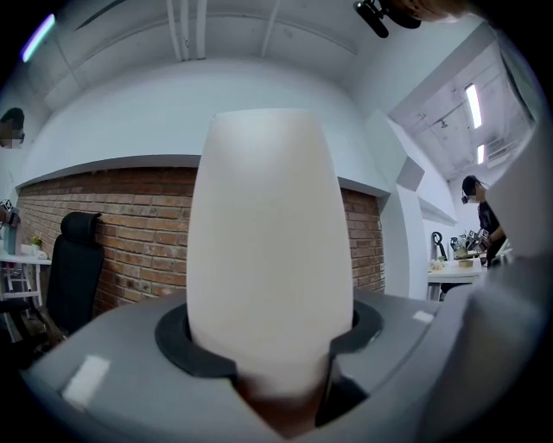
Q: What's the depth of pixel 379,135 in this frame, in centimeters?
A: 79.4 cm
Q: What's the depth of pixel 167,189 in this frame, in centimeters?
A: 51.6 cm
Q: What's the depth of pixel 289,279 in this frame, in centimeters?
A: 4.6 cm
